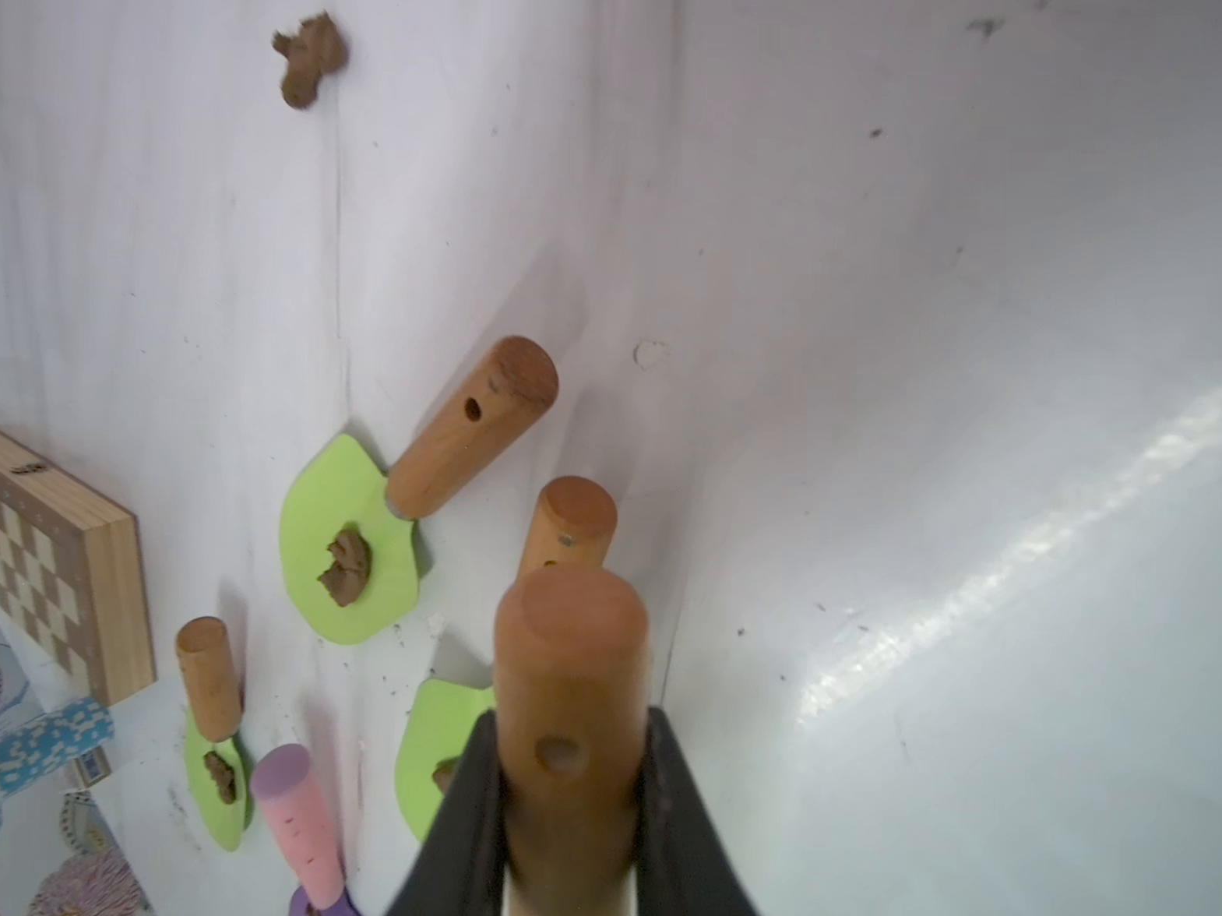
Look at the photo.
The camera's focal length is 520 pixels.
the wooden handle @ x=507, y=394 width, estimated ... 2 centimetres.
